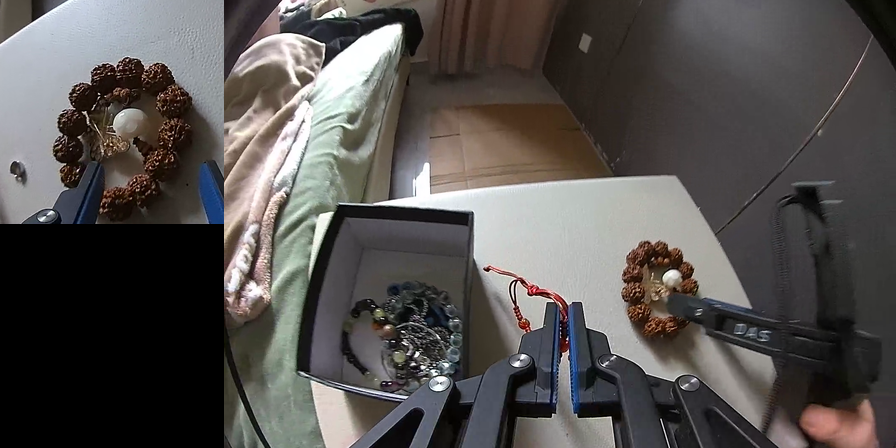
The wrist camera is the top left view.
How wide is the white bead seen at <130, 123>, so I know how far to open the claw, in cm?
Roughly 1.9 cm
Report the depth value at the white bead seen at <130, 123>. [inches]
Roughly 5.3 in
